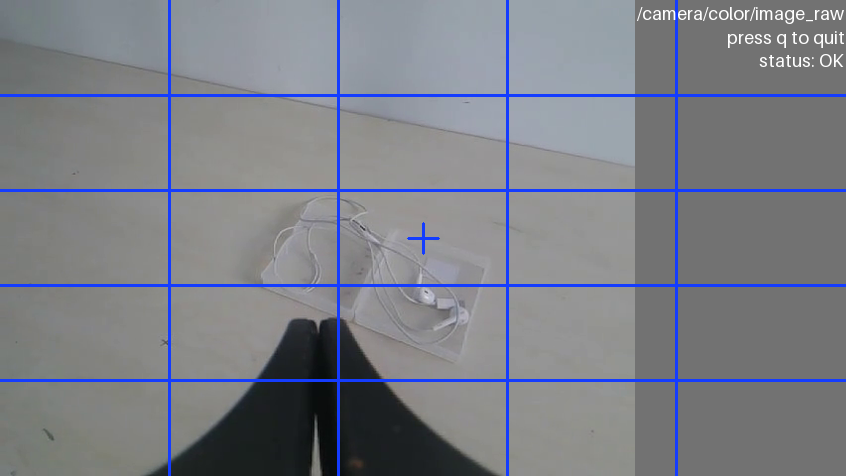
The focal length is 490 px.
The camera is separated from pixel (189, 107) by 0.687 m.
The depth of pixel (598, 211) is 0.513 m.
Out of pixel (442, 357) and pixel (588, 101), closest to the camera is pixel (442, 357).
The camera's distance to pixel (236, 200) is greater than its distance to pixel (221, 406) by 0.162 m.
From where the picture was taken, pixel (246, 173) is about 0.586 m away.
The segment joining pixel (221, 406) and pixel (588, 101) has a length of 0.472 m.
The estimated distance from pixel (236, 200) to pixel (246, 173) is 0.048 m.
